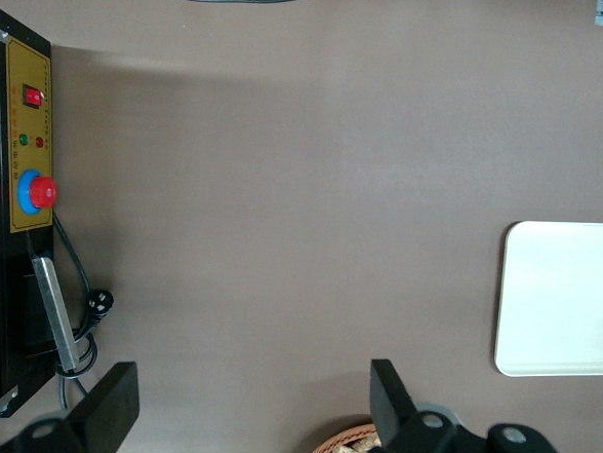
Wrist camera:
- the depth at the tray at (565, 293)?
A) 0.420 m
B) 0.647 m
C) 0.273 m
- B) 0.647 m
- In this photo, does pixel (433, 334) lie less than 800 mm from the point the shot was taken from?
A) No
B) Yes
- B) Yes
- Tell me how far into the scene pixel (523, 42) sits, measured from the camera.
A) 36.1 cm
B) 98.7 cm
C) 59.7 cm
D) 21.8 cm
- C) 59.7 cm
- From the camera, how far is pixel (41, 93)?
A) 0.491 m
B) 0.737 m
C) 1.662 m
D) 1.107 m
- A) 0.491 m
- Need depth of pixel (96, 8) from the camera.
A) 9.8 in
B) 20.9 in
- B) 20.9 in
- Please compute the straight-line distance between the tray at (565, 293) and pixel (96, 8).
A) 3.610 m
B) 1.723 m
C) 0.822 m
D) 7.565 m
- C) 0.822 m
